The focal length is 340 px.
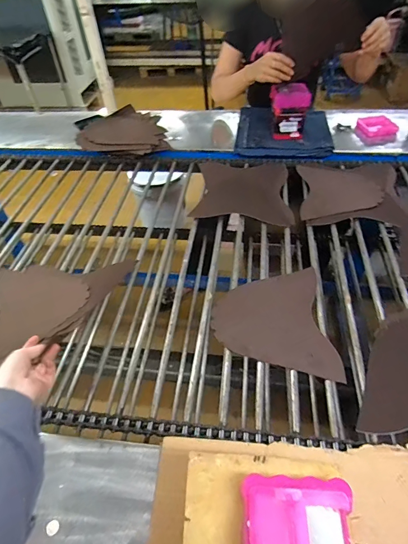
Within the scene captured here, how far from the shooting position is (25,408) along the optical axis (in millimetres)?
428

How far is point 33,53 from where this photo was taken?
2315mm

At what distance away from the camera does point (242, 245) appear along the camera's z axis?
2.658 feet

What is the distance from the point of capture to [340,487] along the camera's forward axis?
34.0cm

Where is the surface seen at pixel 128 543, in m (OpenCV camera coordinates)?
(-0.098, 0.349, 0.442)

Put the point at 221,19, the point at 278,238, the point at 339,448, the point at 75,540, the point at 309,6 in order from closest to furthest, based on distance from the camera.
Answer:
the point at 75,540 → the point at 339,448 → the point at 278,238 → the point at 309,6 → the point at 221,19

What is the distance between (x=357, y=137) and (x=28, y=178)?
105.1cm

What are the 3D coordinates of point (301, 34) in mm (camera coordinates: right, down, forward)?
(302, -733, 1060)

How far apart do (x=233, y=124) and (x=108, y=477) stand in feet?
3.765

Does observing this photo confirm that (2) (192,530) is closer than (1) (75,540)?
Yes

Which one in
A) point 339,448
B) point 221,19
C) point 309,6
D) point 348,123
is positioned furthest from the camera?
point 221,19

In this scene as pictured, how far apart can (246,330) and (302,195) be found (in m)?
0.454

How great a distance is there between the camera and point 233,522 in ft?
1.169

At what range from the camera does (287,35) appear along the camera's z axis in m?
1.061

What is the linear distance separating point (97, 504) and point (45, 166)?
1.005 metres

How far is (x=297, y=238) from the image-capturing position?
82.0 cm

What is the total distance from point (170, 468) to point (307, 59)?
46.92 inches

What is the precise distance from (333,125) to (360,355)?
85.1cm

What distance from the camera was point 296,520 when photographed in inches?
12.76

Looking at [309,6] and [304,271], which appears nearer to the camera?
[304,271]

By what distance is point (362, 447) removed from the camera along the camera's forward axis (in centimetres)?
47.8

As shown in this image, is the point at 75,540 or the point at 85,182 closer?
the point at 75,540

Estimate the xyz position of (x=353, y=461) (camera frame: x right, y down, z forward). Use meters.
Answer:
(0.203, 0.257, 0.465)
